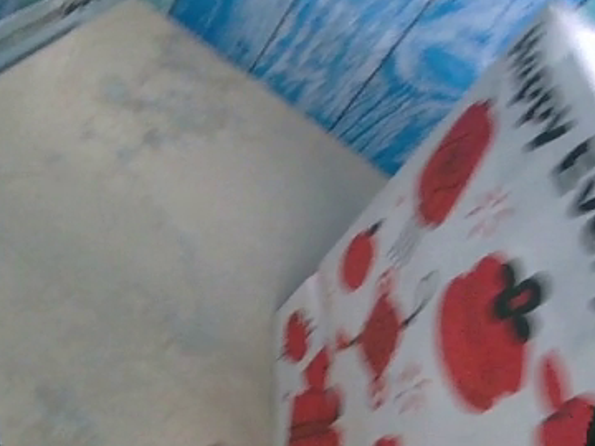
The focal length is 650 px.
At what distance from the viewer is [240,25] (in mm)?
597

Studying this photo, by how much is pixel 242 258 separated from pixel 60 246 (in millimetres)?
126

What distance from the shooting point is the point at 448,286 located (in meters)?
0.264

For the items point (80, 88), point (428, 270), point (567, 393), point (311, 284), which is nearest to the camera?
point (567, 393)

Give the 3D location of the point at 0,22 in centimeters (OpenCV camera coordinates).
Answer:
(-25.0, -16.9, 53.4)

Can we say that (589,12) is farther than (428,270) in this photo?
Yes

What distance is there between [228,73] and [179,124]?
0.103m

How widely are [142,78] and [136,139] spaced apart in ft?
0.239

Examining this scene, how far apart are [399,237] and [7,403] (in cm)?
21.0

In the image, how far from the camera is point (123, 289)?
0.390 m

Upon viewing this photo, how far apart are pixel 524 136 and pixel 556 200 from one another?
0.118ft

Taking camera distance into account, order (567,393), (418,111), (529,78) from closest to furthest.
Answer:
(567,393)
(529,78)
(418,111)

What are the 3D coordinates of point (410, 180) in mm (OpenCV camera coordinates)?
(56, -21, 322)

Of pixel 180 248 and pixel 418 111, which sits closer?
pixel 180 248

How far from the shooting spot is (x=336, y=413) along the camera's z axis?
325 mm

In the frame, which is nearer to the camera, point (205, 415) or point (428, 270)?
point (428, 270)

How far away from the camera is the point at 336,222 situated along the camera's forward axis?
535 millimetres

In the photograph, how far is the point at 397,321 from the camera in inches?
11.48

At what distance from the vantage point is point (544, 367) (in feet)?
0.686

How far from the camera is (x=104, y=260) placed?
39.6 centimetres

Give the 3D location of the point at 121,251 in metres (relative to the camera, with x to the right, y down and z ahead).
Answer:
(-0.111, 0.018, 0.407)

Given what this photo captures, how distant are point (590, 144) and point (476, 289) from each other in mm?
67

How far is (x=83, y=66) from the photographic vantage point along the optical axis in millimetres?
494
